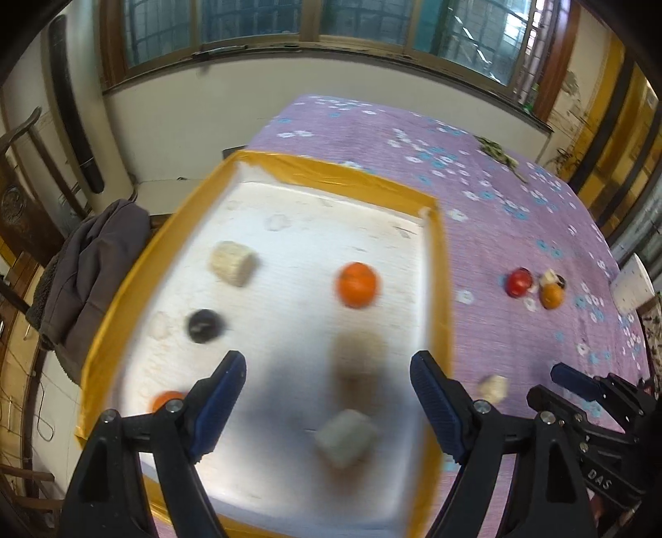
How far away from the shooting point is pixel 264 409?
15.2 cm

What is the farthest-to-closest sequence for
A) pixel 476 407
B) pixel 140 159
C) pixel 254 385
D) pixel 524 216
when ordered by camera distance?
pixel 140 159 > pixel 524 216 > pixel 254 385 > pixel 476 407

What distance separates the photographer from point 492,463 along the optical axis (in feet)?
0.148

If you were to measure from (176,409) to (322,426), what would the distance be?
11.1 cm

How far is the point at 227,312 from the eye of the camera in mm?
186

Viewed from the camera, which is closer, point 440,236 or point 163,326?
point 163,326

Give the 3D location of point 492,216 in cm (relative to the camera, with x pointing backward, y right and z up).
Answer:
(-30.7, 24.3, 10.1)

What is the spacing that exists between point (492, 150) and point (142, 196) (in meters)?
1.986

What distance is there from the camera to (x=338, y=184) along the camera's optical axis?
259mm

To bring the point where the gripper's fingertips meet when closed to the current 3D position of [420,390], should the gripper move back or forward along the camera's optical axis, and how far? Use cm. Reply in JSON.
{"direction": "back", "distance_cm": 3.5}

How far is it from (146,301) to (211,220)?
0.108 metres

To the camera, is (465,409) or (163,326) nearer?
(465,409)

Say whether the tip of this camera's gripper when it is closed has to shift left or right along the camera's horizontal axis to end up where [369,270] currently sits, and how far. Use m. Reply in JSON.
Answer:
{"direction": "right", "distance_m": 0.033}

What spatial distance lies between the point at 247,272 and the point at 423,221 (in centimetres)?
19.5

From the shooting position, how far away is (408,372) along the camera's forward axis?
179mm

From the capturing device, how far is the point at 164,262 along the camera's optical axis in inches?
7.06

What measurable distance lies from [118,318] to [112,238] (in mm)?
539

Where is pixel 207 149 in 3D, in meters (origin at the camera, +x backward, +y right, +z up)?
(-1.275, -0.736, 0.835)

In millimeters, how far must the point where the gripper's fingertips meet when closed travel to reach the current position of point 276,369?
57

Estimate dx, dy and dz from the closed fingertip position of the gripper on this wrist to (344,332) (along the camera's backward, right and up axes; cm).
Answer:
(-6.1, 1.3, -0.1)

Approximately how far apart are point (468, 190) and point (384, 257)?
9.18 inches

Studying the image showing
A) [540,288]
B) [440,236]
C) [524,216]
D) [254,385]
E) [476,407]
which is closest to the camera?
[476,407]

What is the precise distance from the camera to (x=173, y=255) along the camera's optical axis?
0.626ft

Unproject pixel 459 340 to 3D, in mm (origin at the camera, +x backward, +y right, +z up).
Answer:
(-200, 118, -49)

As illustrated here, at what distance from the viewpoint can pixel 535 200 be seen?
375 millimetres

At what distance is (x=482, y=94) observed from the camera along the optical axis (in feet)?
2.631

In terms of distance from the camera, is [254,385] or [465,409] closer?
[465,409]
